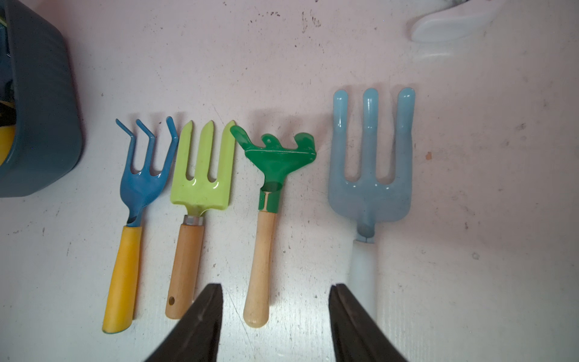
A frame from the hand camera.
jaw tip to the pale blue hand fork at (368, 201) distance (inches): 4.3
